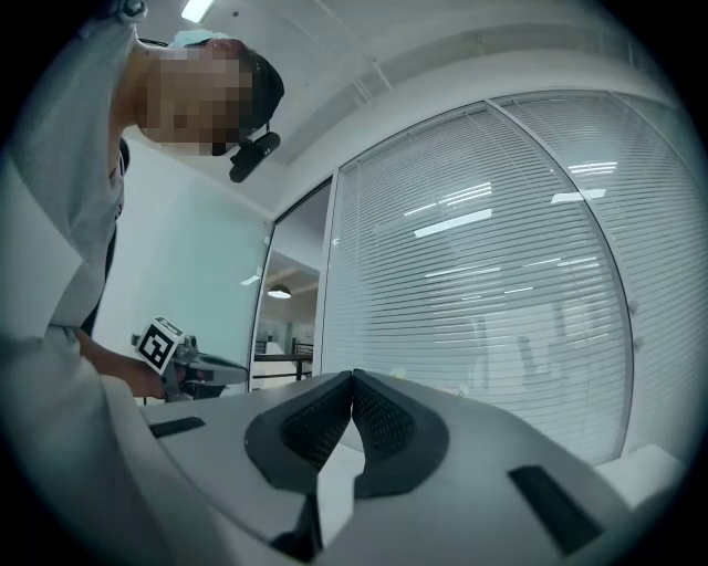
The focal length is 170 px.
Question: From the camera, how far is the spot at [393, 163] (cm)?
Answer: approximately 80.8 cm

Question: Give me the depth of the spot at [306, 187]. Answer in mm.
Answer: approximately 1310 mm

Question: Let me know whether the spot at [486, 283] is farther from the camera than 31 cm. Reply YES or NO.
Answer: YES

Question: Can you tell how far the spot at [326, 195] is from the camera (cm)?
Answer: approximately 131.7 cm

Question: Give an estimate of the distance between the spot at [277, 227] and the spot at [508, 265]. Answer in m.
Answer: approximately 1.857 m

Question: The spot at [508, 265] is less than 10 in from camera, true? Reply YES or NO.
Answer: NO

